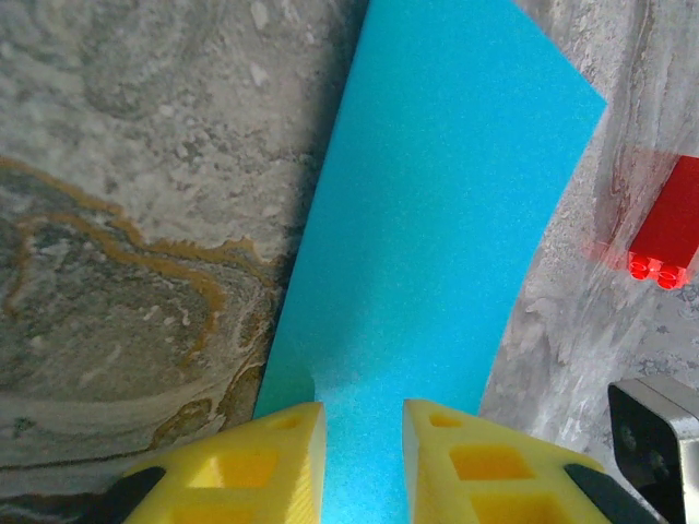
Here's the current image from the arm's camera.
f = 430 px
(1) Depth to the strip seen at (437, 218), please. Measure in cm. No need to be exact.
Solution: I'd estimate 9cm.
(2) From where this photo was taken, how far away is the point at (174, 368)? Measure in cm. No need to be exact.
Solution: 6cm or so.
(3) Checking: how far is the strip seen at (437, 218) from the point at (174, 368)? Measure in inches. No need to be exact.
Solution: About 2in apart.
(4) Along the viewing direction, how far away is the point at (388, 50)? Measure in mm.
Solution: 68mm, roughly.
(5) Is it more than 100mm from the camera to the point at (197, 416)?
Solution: no
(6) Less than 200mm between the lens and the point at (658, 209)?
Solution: no
